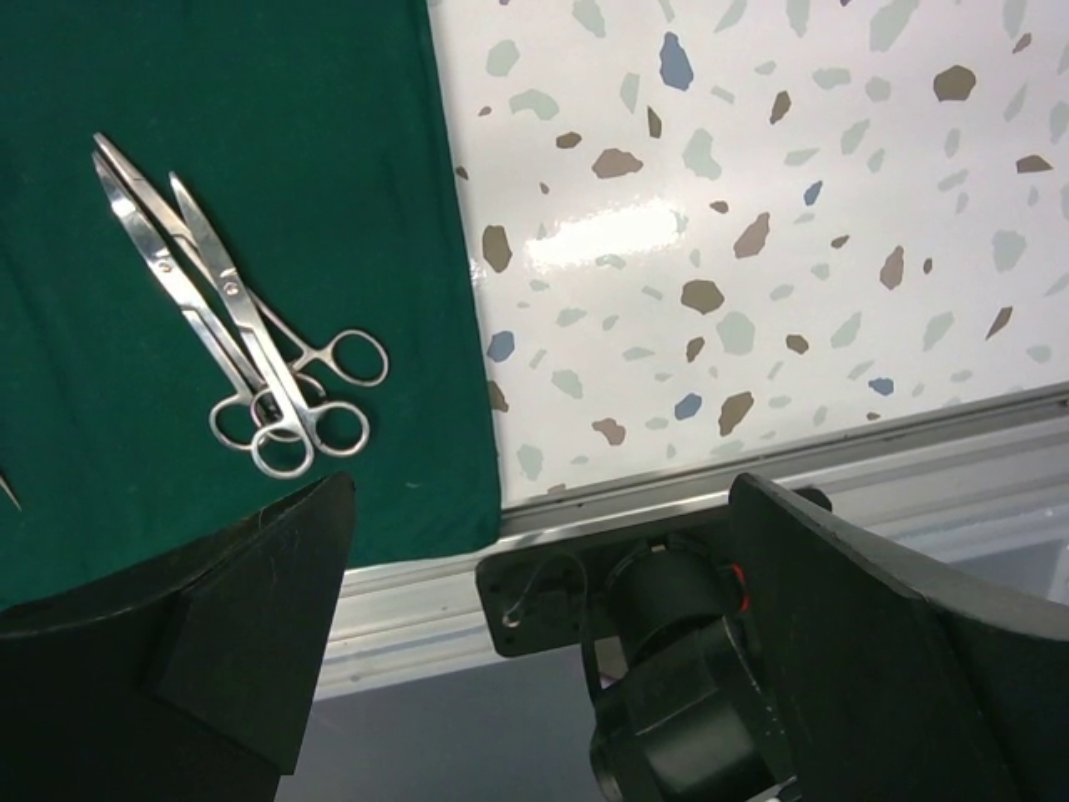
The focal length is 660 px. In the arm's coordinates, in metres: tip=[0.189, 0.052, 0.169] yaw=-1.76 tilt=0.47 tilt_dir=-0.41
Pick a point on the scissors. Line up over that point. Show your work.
Scissors: pixel (139, 184)
Going straight down, the gripper lands at: (506, 305)
Offset right in the image ≈ -0.142 m
Offset up in the image ≈ 0.055 m
Image right, in the arm's axes = (cos(yaw), sin(yaw)) = (cos(-1.76), sin(-1.76)) = (-0.188, -0.982)
Image up, in the arm's axes = (-sin(yaw), cos(yaw)) = (0.982, -0.188)
Move = offset right × image right + offset up × image up = -0.142 × (-0.188, -0.982) + 0.055 × (0.982, -0.188) = (0.081, 0.129) m
Goal = tip + move = (0.189, 0.052) + (0.081, 0.129) = (0.270, 0.181) m
Distance to move = √(0.081² + 0.129²) = 0.152 m
Already lined up (within 0.02 m)? 0.152 ≥ 0.02, so no
